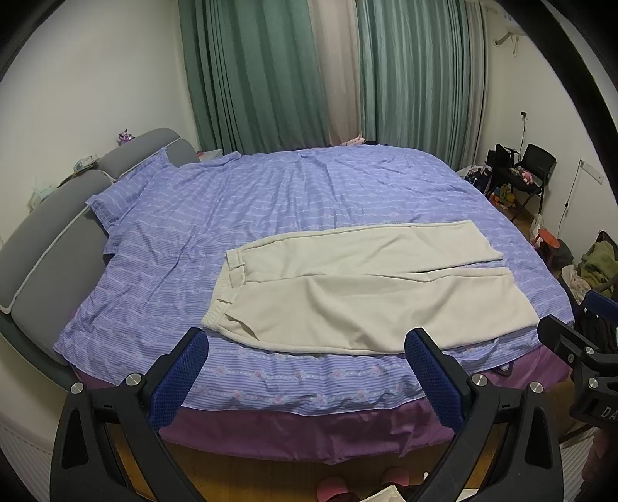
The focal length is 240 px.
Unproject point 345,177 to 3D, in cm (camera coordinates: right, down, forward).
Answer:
(19.9, -40.5, 109.0)

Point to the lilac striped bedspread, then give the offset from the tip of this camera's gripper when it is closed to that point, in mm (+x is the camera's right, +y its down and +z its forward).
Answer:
(270, 216), offset (-129, -204, 745)

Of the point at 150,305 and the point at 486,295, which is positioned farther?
the point at 150,305

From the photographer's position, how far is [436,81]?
1.67 metres

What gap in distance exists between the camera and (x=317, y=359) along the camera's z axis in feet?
1.58

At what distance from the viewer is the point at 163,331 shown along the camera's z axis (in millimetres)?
538

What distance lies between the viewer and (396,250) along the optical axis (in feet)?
2.23

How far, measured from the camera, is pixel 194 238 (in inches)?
32.00

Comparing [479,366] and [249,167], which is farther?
[249,167]

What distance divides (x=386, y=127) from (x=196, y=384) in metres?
2.59

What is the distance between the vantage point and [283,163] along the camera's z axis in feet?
4.47

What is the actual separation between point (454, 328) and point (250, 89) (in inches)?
98.37

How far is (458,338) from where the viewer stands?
0.45 meters

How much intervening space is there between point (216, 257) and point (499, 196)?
2832 millimetres

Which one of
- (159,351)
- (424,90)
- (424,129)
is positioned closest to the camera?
(159,351)

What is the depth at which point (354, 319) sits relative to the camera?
1.693 ft

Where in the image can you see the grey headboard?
(42, 247)

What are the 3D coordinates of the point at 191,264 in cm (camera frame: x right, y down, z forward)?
(-38.1, 1.0, 73.5)

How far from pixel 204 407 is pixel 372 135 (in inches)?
101.42
